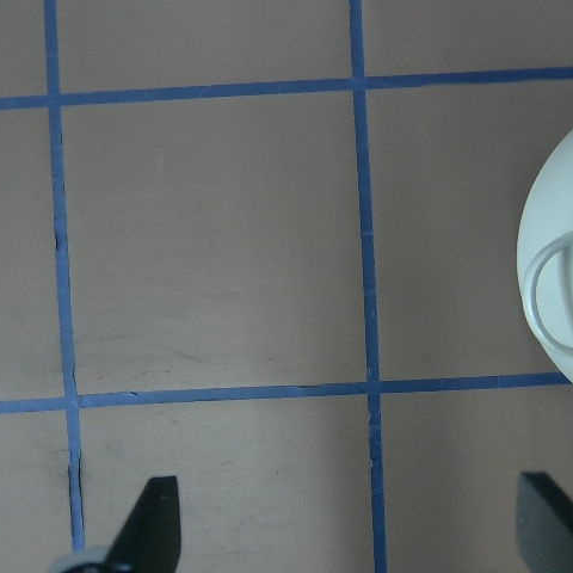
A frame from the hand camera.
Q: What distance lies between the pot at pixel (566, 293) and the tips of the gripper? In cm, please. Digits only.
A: 22.0
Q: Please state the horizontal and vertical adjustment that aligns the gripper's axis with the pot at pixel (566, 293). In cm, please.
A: right: 14.2, up: 3.8
